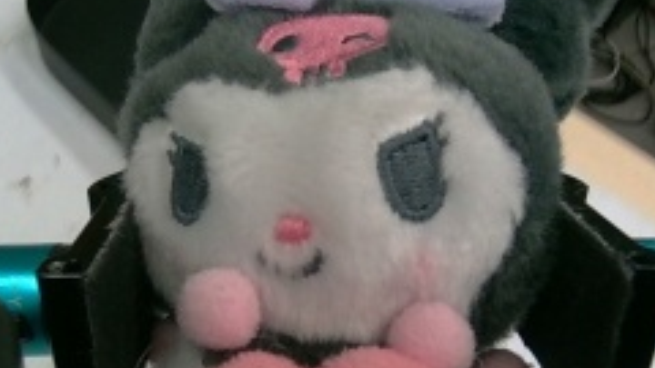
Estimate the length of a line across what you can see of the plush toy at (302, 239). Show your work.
True size ≈ 6.4 cm
Opposite edges: (126, 214), (545, 275)
Apparent size = √((545 − 126)² + (275 − 214)²) = 423 px
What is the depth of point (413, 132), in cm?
7.7
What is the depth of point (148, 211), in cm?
8.7
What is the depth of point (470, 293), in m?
0.082
